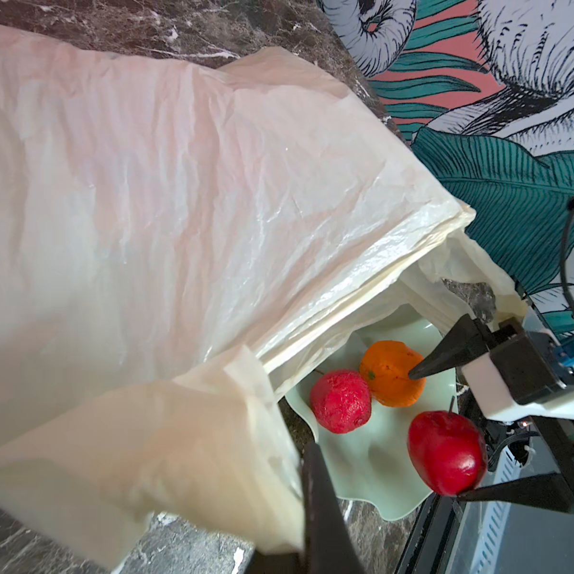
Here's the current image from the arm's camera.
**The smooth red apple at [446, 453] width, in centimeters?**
About 5.3 centimeters.

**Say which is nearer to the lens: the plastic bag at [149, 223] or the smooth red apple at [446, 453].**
The plastic bag is closer to the camera.

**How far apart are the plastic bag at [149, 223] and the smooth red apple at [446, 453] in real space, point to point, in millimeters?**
My estimate is 236 millimeters.

